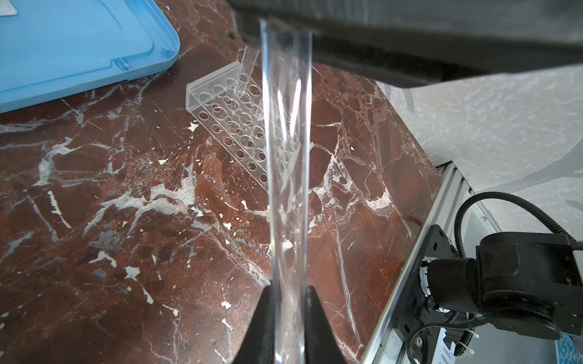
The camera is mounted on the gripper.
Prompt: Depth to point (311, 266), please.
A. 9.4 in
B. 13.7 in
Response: A. 9.4 in

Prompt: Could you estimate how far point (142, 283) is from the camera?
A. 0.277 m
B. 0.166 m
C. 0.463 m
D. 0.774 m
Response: B. 0.166 m

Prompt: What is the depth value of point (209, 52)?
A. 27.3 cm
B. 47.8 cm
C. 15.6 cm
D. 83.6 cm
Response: A. 27.3 cm

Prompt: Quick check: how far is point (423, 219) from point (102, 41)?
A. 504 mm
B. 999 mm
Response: A. 504 mm

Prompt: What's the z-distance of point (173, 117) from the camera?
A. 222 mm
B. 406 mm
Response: A. 222 mm

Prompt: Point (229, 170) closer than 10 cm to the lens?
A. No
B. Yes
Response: A. No

